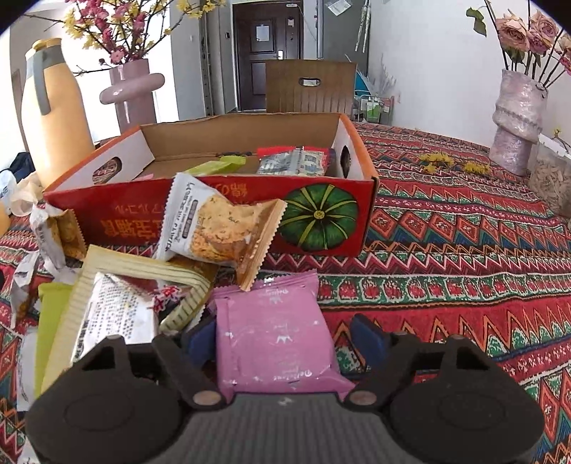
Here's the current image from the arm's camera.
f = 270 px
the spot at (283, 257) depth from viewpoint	8.4 inches
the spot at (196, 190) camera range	6.2 inches
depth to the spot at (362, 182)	6.5 inches
